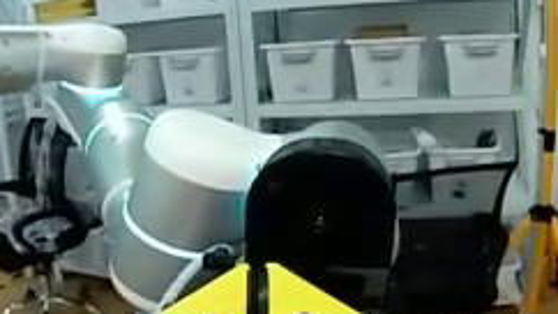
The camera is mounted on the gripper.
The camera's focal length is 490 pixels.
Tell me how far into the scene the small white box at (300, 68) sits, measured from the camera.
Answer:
6.1 ft
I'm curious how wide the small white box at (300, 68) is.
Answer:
0.8 ft
